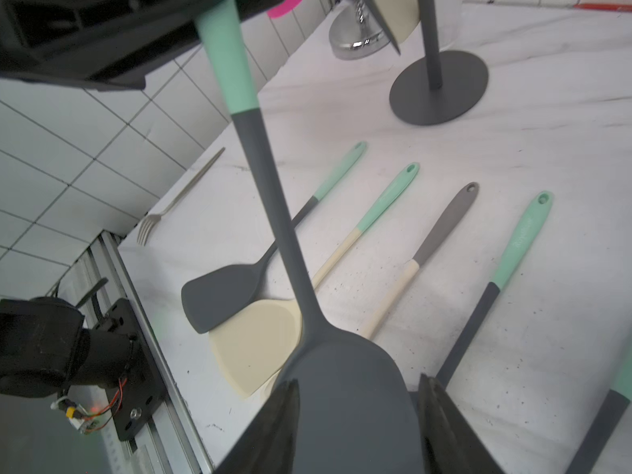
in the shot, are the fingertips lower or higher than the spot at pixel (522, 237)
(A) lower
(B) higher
(A)

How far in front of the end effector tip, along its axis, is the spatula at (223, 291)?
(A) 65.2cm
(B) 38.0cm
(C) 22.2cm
(C)

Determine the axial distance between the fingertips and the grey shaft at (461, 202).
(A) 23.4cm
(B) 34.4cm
(A)

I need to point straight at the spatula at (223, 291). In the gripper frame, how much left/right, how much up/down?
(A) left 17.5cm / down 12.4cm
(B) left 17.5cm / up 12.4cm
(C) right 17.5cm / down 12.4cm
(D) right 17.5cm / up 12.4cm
(A)

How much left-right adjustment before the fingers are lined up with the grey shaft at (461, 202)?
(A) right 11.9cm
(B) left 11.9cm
(A)

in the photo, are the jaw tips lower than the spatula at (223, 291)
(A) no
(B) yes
(B)

